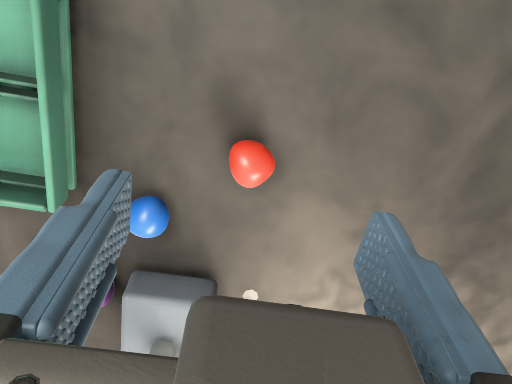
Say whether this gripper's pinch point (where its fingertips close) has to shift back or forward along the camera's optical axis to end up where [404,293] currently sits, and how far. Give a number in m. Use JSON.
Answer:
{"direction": "back", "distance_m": 0.042}

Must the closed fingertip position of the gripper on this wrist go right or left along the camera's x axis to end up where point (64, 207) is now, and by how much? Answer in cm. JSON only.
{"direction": "left", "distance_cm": 5.6}

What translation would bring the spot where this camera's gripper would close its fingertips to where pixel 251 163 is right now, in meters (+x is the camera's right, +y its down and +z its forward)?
(0.000, -0.026, 0.032)

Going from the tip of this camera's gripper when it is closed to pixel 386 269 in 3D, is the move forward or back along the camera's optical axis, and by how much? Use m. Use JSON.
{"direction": "back", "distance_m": 0.022}

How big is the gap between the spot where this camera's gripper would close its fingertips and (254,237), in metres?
0.082

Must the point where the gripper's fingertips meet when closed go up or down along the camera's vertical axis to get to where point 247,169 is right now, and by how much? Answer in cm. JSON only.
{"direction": "up", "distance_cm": 2.3}

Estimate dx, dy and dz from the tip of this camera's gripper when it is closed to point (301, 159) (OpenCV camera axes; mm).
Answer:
(27, -29, 55)

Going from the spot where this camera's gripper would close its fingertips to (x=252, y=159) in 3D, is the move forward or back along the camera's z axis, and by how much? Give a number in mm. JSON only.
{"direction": "forward", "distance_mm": 32}

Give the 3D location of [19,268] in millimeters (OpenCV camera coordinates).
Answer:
(-57, 18, 93)

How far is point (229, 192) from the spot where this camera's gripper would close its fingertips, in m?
0.067

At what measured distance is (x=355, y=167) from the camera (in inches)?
8.49

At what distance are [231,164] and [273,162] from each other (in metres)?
0.021

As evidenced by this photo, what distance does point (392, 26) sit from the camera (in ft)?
0.593

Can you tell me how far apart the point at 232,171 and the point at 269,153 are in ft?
0.069

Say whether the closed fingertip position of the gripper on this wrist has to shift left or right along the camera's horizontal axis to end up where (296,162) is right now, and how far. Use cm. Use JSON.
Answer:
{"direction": "right", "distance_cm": 2.5}

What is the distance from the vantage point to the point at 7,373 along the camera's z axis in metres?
0.061

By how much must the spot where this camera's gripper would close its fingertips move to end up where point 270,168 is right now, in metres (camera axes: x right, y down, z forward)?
(0.010, -0.024, 0.039)

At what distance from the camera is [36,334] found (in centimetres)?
8.3

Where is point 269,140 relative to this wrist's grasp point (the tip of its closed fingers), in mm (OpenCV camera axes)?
(10, -39, 50)

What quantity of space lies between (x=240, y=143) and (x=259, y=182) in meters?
0.022
